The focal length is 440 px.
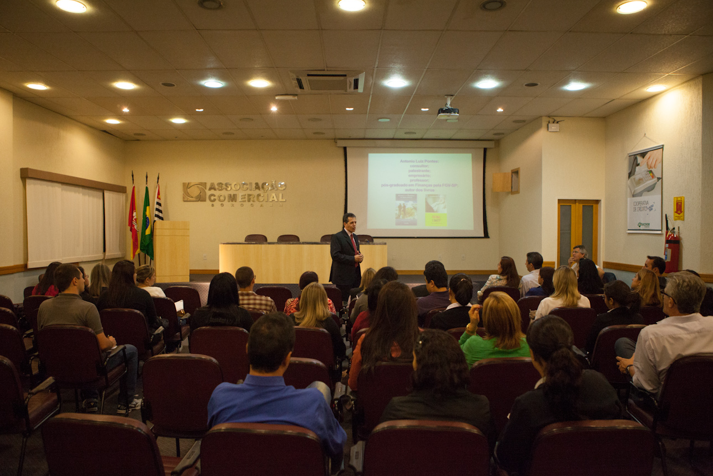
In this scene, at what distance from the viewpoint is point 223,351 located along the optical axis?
9.13ft

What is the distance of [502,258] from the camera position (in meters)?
5.21

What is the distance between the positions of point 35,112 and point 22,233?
2293 millimetres

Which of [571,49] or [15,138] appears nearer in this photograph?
[571,49]

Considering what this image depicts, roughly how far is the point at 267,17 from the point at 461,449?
186 inches

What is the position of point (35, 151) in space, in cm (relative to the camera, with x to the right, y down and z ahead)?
(-597, -161, 817)

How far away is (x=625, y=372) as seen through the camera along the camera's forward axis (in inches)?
105

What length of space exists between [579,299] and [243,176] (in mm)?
9535

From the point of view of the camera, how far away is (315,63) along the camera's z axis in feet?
20.2

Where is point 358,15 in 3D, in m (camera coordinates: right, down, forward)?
(0.02, -2.38, 4.72)

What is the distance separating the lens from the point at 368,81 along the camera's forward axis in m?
6.90

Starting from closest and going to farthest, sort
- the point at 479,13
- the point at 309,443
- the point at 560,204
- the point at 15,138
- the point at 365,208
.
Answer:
the point at 309,443
the point at 479,13
the point at 15,138
the point at 560,204
the point at 365,208

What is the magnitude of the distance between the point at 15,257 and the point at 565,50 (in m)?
9.26

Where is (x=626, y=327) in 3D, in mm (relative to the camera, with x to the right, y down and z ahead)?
(1770, 590, 2890)

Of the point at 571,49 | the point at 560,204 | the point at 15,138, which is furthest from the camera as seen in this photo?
the point at 560,204

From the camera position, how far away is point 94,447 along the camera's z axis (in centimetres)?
141

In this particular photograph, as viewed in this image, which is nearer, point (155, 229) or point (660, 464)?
point (660, 464)

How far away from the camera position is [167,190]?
1166 cm

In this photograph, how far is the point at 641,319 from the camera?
10.5 feet

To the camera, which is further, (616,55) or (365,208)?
(365,208)

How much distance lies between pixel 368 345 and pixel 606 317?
6.32 ft

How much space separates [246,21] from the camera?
4843 mm

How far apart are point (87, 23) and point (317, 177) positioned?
7.09m
